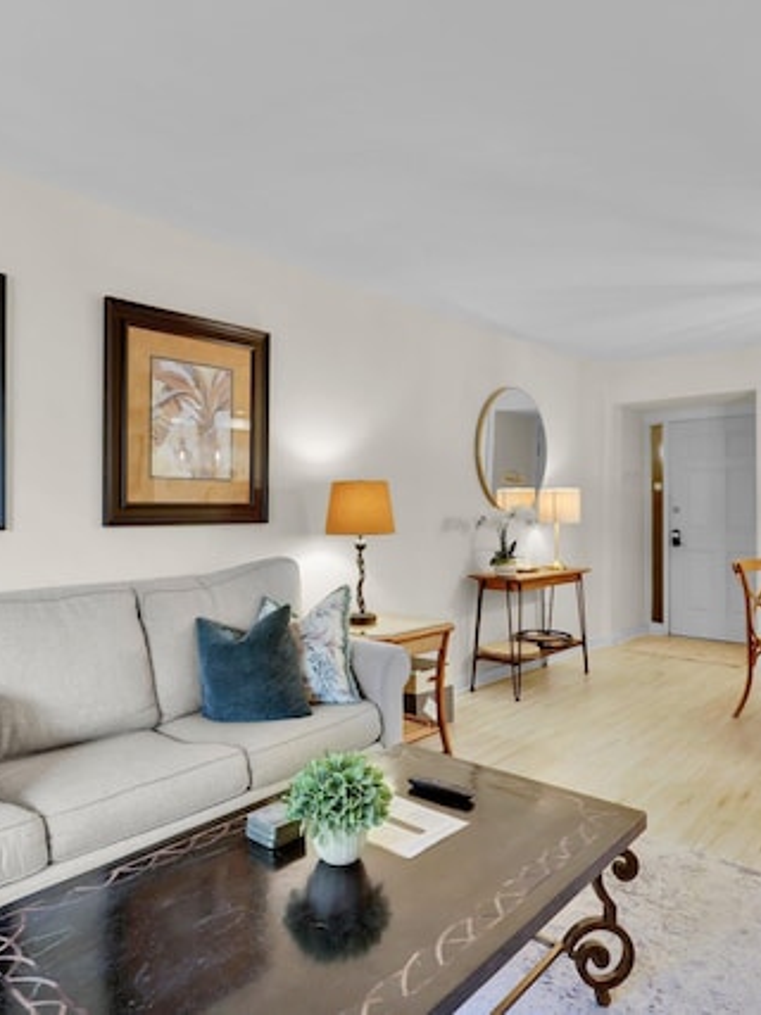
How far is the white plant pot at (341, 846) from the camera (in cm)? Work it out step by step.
Edges: (309, 841), (366, 839)
True span ≈ 12.1 cm
Apparent span = √((366 − 309)² + (841 − 839)²) = 57 px
Focal length ≈ 740 px
Depth = focal length × true span / apparent span = 740 × 12.1 / 57 = 157.1 cm
